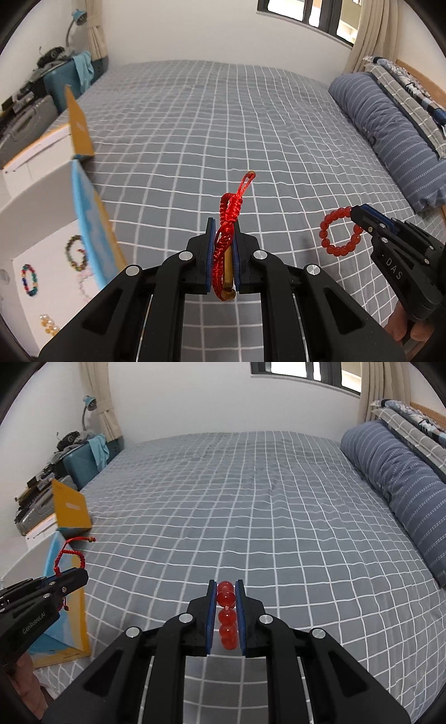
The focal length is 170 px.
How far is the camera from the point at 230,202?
0.403 feet

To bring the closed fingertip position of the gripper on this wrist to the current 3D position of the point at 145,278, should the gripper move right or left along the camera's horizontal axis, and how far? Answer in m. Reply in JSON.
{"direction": "left", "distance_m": 0.034}

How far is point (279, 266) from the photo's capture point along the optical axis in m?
0.07

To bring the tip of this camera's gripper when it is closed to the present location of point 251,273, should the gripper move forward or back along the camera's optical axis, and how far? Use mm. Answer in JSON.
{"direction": "back", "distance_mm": 63}

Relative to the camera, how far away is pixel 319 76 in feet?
2.83

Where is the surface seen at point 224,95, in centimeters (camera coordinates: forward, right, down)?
(64.5, 1.1, -36.3)

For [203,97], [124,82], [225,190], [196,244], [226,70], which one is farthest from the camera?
[226,70]

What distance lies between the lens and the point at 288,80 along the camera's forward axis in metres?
0.79

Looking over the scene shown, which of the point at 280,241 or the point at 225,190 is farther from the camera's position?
the point at 225,190

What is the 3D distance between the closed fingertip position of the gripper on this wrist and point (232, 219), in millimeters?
26

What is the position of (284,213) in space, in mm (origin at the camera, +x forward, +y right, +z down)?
(295, 114, 55)

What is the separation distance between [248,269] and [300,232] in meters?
0.24

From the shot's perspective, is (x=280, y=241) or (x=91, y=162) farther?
(x=91, y=162)

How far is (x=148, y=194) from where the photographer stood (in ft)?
0.95

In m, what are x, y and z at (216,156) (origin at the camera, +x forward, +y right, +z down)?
(0.386, -0.012, -0.060)

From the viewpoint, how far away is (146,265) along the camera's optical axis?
21.2 centimetres

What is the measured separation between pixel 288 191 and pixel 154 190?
0.26 m

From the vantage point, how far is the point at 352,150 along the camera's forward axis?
0.51 meters

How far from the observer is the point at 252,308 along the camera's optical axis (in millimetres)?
189

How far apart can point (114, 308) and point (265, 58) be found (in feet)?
3.87

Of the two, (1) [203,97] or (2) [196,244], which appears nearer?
(2) [196,244]

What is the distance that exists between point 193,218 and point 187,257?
20.4 cm

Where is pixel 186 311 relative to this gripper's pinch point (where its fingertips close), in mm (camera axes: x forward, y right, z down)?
(49, -48, 138)

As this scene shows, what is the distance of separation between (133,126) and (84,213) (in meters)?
0.40

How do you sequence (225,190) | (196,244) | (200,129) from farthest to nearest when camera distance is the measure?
1. (200,129)
2. (225,190)
3. (196,244)

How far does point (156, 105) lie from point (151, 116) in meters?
0.08

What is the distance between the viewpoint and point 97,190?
0.28 metres
